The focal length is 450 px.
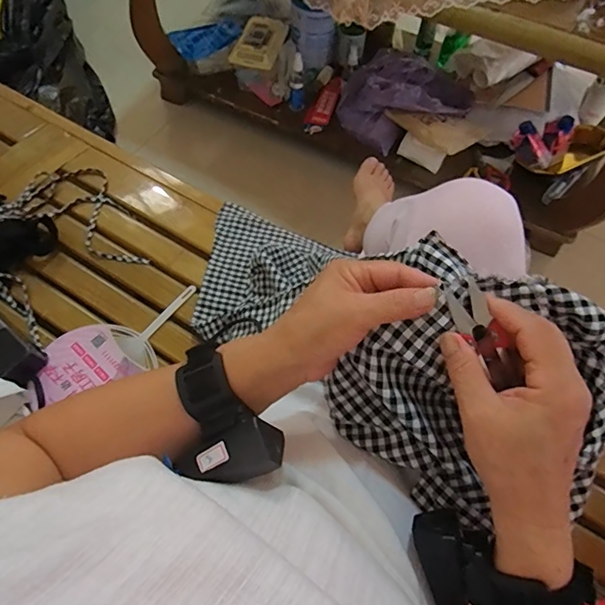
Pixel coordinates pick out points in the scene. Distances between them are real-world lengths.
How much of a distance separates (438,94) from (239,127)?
0.51 m

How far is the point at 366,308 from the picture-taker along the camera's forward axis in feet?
0.93

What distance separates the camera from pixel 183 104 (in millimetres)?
1217

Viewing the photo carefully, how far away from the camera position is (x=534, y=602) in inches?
9.58

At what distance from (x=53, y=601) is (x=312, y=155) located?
1.04 metres

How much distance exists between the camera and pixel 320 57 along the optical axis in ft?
3.89

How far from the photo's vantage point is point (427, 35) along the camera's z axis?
123.4cm

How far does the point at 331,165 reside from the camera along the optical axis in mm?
1078

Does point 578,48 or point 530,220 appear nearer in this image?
point 578,48

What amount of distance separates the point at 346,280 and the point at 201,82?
1106 millimetres

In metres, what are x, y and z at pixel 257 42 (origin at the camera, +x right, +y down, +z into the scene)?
(-0.113, -0.652, 1.131)

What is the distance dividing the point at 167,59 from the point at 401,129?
2.153ft

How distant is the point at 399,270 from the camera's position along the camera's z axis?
300 millimetres

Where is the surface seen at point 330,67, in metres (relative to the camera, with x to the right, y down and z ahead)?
(0.074, -0.628, 1.202)

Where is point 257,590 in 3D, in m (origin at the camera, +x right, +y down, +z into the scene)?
(-0.022, 0.139, 0.218)

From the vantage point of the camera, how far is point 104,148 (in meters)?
0.81

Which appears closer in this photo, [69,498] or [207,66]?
[69,498]

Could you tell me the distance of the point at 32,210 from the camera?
728mm

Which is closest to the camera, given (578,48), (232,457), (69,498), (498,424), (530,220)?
(69,498)

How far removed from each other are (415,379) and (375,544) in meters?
0.12

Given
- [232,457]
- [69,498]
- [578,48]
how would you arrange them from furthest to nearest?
[578,48]
[232,457]
[69,498]

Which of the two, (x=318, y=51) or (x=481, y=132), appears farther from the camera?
(x=318, y=51)

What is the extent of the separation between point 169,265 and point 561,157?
0.91m
